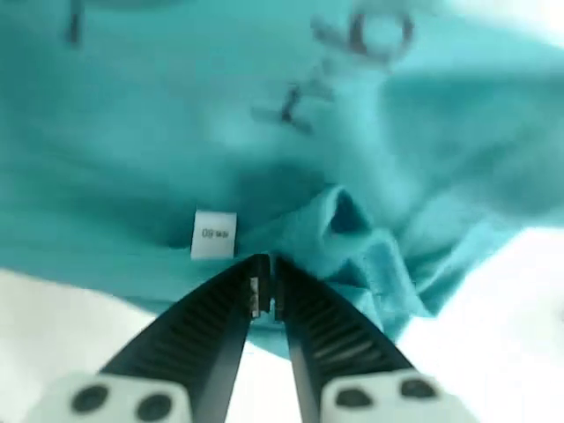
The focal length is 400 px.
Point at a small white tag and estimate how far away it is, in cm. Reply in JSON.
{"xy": [214, 235], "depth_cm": 14.0}
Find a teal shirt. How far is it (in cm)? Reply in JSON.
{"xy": [176, 132], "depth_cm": 13.1}
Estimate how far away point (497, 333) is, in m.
0.174
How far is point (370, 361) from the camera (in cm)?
8.6
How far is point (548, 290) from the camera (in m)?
0.159
